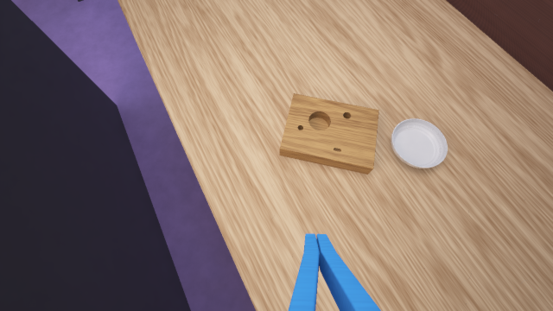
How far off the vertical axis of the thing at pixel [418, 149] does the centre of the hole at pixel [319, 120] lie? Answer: 0.135 m
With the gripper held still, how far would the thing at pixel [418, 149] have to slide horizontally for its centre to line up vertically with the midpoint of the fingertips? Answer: 0.220 m
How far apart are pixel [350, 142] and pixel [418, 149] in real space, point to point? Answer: 0.101 m
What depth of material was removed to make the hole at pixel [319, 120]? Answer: 0.016 m
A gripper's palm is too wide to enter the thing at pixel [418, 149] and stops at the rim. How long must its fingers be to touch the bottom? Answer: 0.014 m
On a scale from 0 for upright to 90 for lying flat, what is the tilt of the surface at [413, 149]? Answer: 90°
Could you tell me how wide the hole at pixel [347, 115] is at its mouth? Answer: 0.011 m
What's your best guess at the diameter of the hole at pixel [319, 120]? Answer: 0.030 m
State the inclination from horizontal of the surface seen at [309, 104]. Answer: 0°
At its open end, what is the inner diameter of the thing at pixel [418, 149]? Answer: 0.070 m
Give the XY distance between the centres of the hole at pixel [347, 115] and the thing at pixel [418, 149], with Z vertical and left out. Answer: 0.101 m
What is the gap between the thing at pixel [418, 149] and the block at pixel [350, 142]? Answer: 0.022 m
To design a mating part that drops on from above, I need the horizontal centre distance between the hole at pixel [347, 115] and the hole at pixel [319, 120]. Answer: 0.039 m
